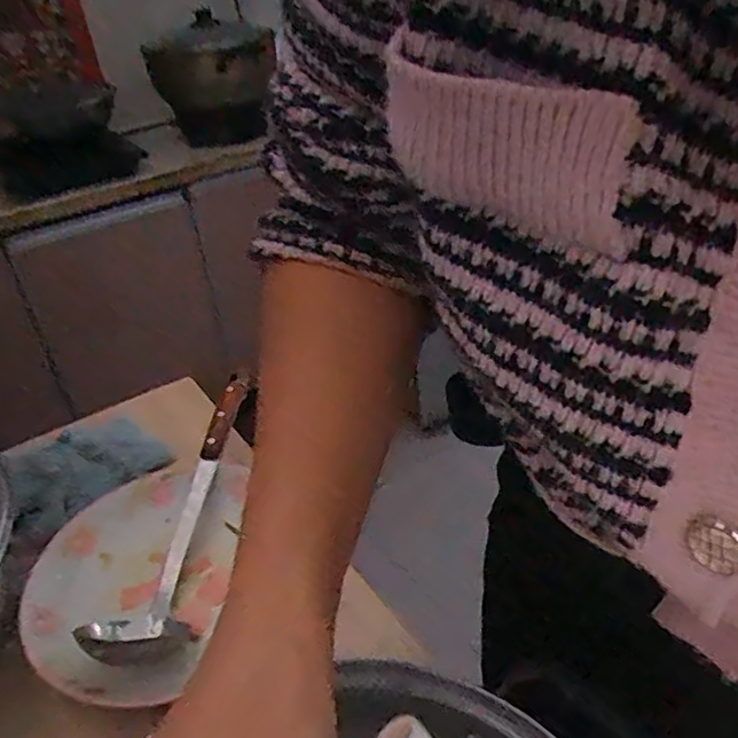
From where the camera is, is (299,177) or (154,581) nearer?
(299,177)

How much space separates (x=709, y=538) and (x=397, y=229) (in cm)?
16.9

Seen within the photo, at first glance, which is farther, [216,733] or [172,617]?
[172,617]

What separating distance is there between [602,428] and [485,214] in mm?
71

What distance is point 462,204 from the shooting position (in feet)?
0.648

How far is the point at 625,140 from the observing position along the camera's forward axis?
160 millimetres

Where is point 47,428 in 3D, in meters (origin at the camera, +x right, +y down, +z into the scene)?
(-0.299, 0.055, 0.605)

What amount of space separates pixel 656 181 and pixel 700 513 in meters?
0.099

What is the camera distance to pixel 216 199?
2.377 ft

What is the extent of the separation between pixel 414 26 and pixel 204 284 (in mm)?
595

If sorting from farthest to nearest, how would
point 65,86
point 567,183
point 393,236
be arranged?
point 65,86 > point 393,236 > point 567,183

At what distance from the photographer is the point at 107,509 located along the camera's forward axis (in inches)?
20.08

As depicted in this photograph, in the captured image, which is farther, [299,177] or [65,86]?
[65,86]

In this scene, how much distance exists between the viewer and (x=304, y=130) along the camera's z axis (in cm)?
27.5

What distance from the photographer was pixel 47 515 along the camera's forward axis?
508 mm

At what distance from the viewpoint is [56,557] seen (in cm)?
47.1

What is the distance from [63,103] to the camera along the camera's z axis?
347mm

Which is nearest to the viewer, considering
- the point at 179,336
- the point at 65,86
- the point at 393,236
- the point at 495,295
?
the point at 495,295

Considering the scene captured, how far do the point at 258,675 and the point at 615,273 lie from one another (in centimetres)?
15.3

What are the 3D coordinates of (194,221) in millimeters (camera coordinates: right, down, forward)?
(-188, -159, 701)

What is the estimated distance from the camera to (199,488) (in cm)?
52.1

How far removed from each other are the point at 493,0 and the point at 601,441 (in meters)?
0.127

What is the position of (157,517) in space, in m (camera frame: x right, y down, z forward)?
(-0.171, 0.120, 0.527)
